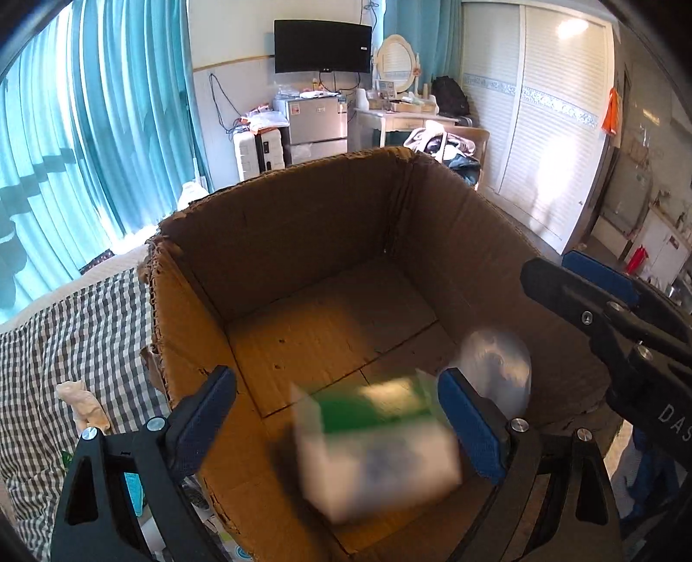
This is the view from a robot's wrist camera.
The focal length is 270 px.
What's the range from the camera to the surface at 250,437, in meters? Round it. 0.15m
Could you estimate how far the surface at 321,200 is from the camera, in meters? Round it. 0.19m
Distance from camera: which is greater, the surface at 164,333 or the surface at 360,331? The surface at 360,331
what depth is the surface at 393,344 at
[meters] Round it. 0.25m
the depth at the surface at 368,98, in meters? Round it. 1.50m
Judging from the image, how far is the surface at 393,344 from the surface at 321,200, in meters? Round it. 0.15m
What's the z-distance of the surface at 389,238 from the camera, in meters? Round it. 0.28m
